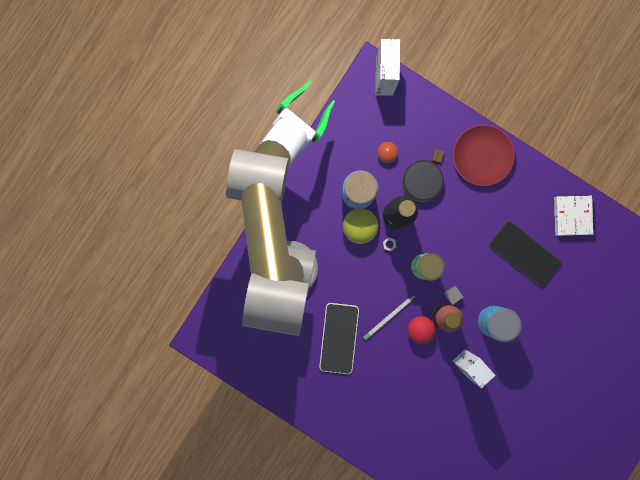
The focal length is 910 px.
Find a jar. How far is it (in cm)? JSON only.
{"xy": [359, 189], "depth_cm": 177.2}
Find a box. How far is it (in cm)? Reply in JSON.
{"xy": [573, 215], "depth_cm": 188.2}
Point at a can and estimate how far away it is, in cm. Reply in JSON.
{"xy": [428, 266], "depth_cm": 177.1}
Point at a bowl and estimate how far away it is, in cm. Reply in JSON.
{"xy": [483, 155], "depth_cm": 190.6}
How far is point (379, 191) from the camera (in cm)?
190.9
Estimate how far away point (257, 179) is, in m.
1.53
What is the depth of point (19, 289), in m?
2.62
